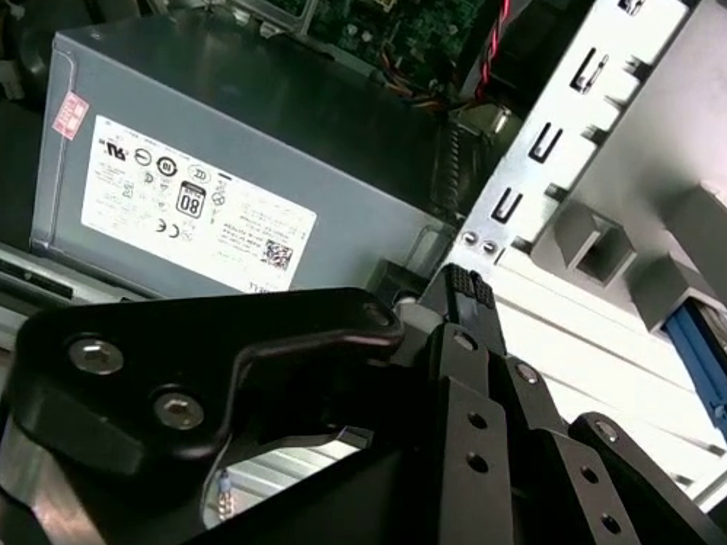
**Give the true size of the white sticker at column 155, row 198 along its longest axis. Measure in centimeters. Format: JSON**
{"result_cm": 7.7}

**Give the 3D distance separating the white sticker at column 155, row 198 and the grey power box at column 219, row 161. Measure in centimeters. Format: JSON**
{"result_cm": 2.9}

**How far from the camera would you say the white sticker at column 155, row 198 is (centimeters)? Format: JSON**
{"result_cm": 20.2}

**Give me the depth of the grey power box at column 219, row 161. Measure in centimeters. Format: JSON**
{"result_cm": 19.3}

